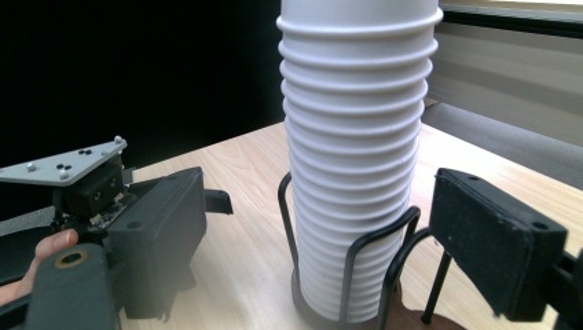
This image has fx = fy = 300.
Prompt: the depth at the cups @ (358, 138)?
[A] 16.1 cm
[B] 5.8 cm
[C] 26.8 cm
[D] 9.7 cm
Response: [A]

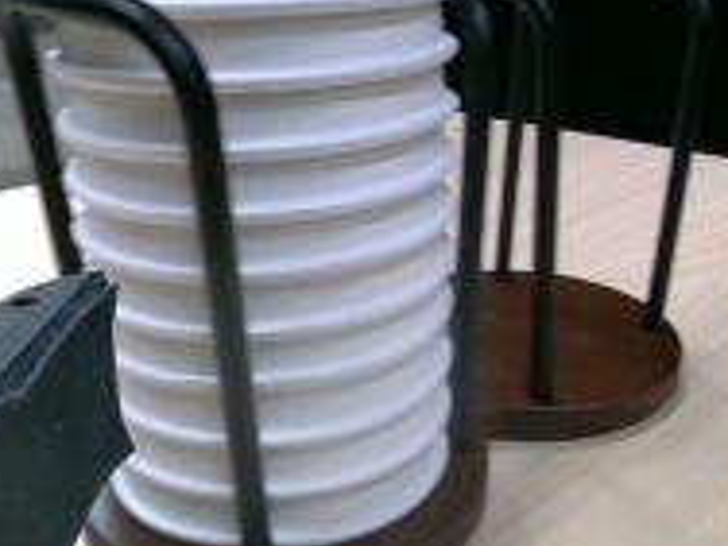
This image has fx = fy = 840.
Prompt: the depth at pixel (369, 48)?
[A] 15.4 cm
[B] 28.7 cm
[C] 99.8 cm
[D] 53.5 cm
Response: [A]

